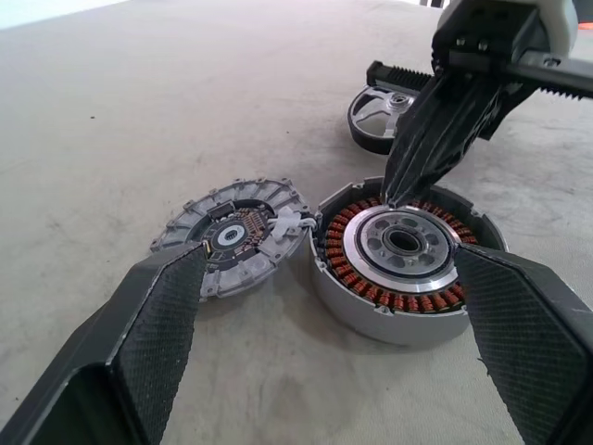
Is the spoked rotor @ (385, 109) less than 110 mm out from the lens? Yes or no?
no
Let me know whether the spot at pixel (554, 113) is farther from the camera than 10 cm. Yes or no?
yes
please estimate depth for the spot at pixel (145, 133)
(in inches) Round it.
11 in
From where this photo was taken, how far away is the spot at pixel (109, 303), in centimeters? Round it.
7 cm
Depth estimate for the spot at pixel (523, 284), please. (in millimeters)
72 mm
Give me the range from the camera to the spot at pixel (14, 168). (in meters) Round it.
0.26 m
